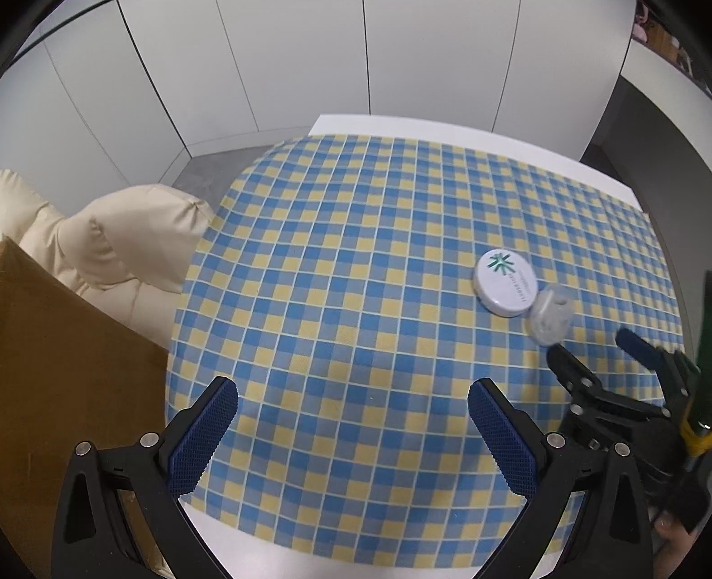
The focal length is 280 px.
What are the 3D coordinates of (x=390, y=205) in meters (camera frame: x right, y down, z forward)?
(0.033, -0.080, 0.258)

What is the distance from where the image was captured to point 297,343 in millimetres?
203

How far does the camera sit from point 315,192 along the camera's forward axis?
0.27 m

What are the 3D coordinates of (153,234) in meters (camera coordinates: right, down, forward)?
(-0.201, -0.058, 0.220)

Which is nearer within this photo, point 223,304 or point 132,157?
point 223,304

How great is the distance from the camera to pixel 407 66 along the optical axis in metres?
0.70

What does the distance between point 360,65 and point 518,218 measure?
2.769ft

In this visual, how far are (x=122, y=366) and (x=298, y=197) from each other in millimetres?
228

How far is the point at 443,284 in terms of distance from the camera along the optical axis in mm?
218

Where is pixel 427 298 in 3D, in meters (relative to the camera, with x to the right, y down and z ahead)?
(0.056, 0.006, 0.213)

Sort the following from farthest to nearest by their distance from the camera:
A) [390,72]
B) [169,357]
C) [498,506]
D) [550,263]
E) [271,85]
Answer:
1. [271,85]
2. [390,72]
3. [550,263]
4. [169,357]
5. [498,506]

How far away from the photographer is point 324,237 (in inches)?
9.64

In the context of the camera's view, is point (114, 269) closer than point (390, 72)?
Yes

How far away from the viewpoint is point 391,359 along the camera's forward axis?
0.635 ft

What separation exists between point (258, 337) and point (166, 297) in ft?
0.59

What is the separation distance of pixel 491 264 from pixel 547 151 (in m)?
0.28

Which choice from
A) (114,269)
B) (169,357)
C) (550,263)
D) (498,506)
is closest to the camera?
(498,506)

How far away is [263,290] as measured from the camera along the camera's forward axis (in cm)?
22.4

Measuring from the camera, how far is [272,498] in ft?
0.49

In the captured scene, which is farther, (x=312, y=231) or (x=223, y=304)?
(x=312, y=231)

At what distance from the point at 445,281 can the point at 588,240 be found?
200mm

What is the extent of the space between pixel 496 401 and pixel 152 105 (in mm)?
1426

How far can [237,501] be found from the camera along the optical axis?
0.15m
